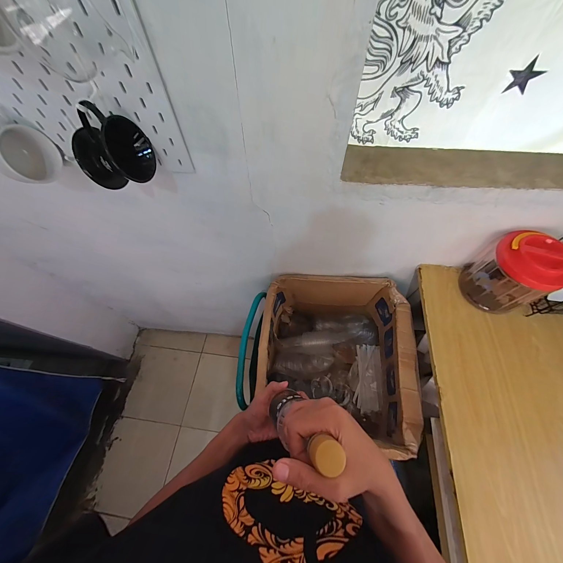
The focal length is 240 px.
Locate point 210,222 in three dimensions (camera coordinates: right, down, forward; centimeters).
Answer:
(-36.3, -30.2, 123.4)

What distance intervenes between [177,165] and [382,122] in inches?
19.54

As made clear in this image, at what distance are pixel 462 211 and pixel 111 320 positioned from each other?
146.9 cm

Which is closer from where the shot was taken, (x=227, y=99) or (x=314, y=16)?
(x=314, y=16)

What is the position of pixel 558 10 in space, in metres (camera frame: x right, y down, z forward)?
(0.471, -0.460, 0.412)

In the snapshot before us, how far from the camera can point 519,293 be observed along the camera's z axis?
0.531 metres

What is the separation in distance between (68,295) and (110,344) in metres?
0.394

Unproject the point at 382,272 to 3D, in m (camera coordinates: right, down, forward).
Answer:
(0.310, -0.029, 0.748)

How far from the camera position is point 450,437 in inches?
20.04

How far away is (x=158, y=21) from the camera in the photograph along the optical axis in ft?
0.979

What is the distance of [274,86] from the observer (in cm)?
34.9

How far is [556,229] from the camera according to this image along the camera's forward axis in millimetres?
544

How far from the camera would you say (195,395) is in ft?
4.593

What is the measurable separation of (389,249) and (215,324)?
3.601ft

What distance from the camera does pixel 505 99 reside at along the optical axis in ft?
1.710

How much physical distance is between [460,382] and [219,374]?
4.122 ft

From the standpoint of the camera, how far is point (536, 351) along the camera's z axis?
1.909 feet

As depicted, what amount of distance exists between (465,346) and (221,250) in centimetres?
111.7

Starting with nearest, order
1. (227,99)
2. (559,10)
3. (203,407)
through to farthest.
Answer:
1. (227,99)
2. (559,10)
3. (203,407)

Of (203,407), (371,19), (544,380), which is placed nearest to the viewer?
(371,19)

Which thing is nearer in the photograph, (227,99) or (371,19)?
(371,19)

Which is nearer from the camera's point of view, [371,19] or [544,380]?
[371,19]

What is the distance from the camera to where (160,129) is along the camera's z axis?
0.404 metres
